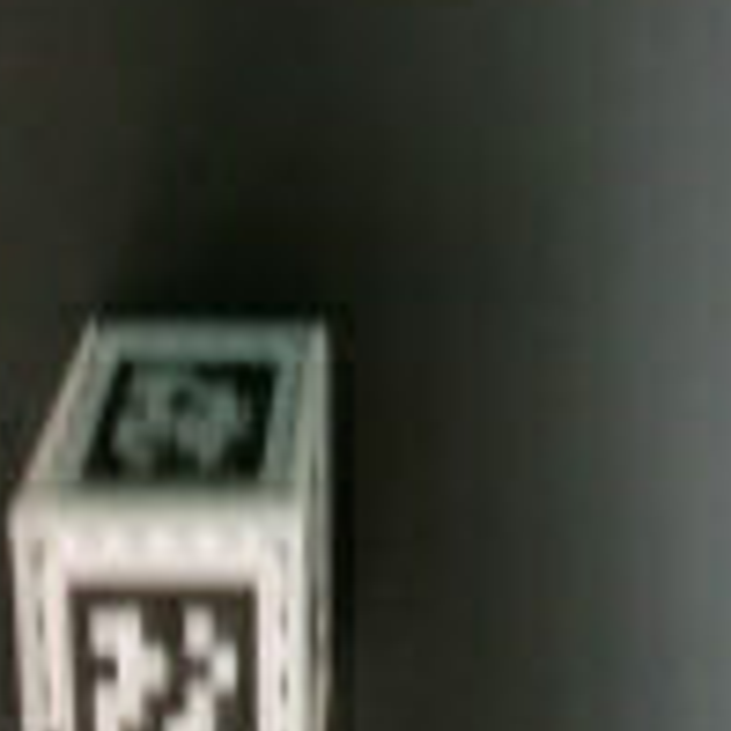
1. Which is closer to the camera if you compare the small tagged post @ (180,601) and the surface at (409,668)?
small tagged post @ (180,601)
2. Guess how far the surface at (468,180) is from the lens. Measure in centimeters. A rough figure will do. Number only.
15
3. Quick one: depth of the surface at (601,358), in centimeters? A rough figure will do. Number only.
15
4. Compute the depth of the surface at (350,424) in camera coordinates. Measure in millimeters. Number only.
158
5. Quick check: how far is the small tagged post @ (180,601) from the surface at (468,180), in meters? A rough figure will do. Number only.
0.05
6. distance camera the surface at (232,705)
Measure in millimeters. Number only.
133
